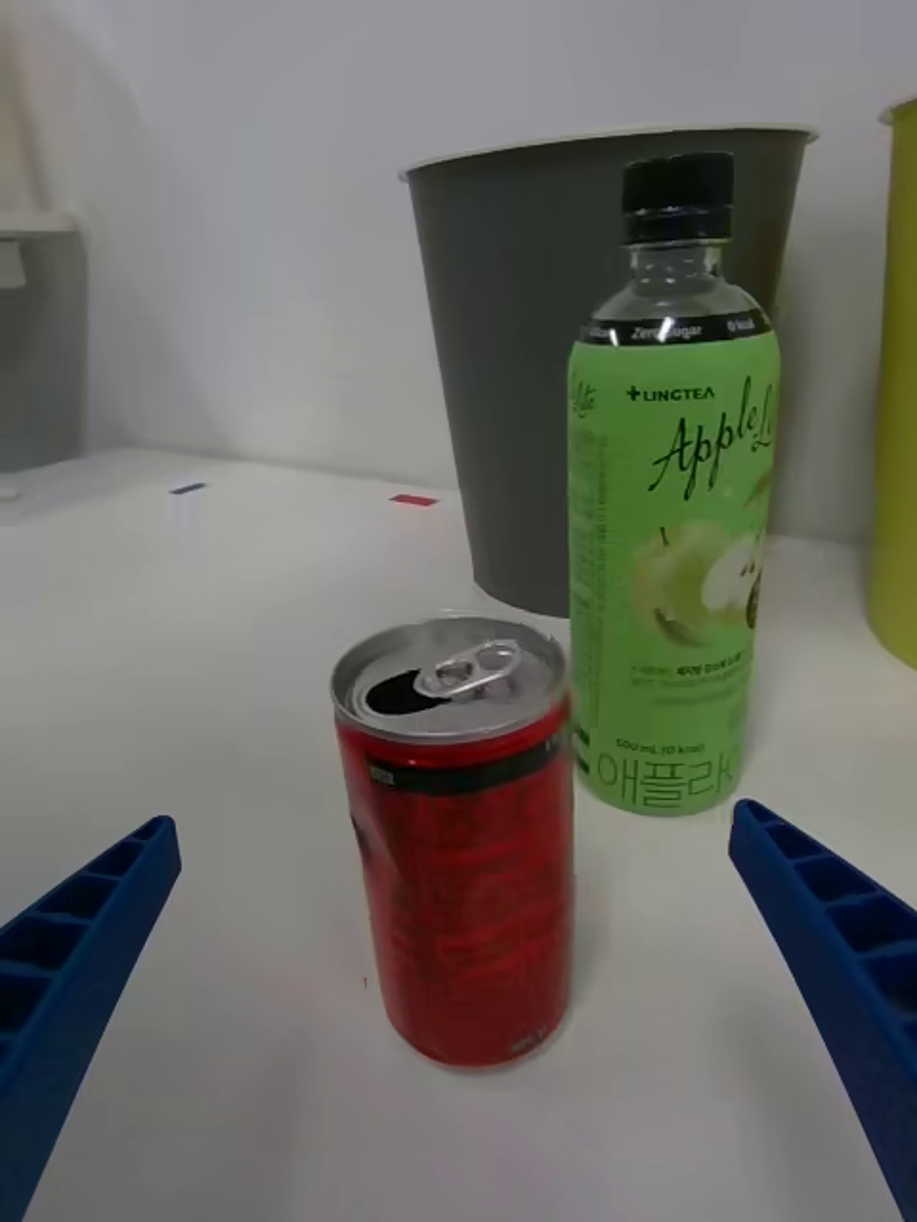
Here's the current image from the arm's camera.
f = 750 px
Can you estimate how wide the bright green bottle @ 671,516 actually is? 6cm.
Out of the bright green bottle @ 671,516 and the small red can @ 459,852, which has the greater longest dimension? The bright green bottle.
Which has more distance from the camera: the bright green bottle @ 671,516 or the small red can @ 459,852? The bright green bottle.
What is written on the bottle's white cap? The bottle's cap is black, not white, and no writing can be made out on it.
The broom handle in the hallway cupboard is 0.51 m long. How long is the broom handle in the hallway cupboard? The broom handle is 0.51 m long.
What is the distance between the camera and the gray bin @ 554,346? 34cm.
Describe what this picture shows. An opened drink can and a bottle of apple-flavoured drink stand on a white surface in front of a dark bin, with blue gripper fingers at either side.
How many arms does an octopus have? Eight arms
